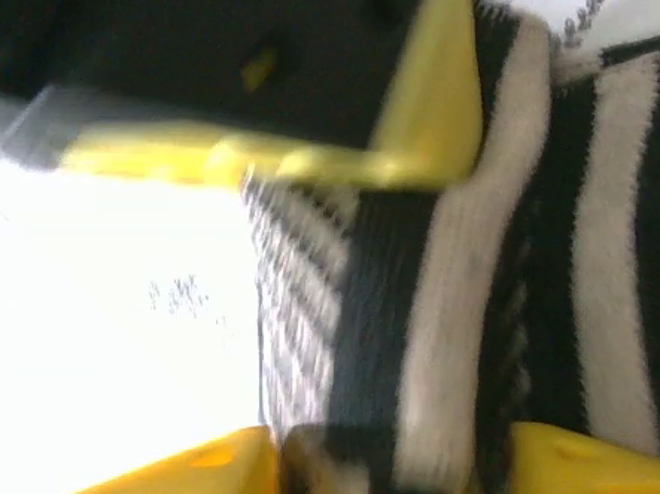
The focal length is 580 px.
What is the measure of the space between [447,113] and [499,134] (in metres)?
0.015

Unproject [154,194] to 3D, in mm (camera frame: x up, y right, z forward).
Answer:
(17, -55, 191)

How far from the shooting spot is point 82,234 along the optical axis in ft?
0.688

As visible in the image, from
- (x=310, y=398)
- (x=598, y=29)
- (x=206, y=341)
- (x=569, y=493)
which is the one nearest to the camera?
(x=569, y=493)

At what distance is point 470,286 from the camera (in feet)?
0.269

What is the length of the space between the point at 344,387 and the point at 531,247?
4.1 cm

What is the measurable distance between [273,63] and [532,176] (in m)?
0.053

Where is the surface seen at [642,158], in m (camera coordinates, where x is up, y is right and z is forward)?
(0.015, 0.051, 0.091)

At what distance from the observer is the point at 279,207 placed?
10.0 centimetres

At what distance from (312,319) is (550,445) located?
1.56 inches

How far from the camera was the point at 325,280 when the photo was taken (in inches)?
3.58

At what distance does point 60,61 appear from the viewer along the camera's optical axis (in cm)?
5.7

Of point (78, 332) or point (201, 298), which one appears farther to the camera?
point (78, 332)

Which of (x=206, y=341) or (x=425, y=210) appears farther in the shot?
(x=206, y=341)

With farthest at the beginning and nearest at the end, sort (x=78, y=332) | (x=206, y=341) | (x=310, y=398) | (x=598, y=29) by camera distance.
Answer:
(x=78, y=332), (x=206, y=341), (x=598, y=29), (x=310, y=398)

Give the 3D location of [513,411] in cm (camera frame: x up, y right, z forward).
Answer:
(-2.7, 3.0, 9.4)

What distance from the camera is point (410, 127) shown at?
0.251ft

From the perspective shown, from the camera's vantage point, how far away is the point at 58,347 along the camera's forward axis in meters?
0.204

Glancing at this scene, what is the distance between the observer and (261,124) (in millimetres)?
64

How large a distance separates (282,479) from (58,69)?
6.6 cm

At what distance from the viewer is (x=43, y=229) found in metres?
0.225

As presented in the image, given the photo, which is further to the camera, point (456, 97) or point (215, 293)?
point (215, 293)
